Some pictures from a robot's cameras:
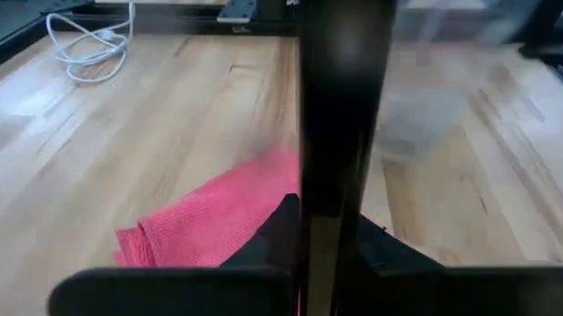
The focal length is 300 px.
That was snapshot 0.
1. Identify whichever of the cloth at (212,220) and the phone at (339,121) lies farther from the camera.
The cloth
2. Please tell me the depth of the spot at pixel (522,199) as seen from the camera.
9.0 in
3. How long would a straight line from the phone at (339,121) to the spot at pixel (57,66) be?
18.7 in
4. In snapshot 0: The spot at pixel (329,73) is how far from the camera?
2.2 in
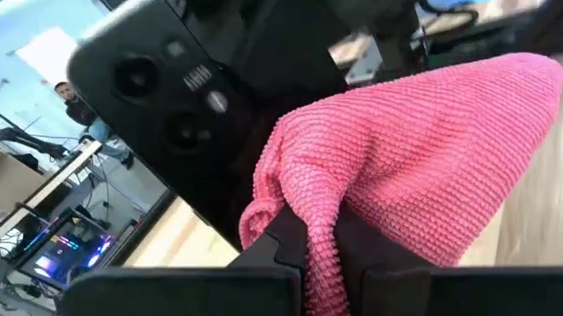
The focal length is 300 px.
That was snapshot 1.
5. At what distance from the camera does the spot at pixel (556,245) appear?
6.6 in
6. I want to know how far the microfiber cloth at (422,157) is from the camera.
4.0 in
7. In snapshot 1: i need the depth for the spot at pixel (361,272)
2.4 in
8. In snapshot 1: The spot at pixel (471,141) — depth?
3.9 in
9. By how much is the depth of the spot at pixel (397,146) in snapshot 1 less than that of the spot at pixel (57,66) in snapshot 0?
11.8 in
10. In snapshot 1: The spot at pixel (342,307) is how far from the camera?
2.7 in
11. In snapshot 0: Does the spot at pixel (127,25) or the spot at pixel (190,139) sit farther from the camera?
The spot at pixel (127,25)
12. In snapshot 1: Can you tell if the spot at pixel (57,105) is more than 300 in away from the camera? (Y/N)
N
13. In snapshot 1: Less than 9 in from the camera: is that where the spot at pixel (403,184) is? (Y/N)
Y
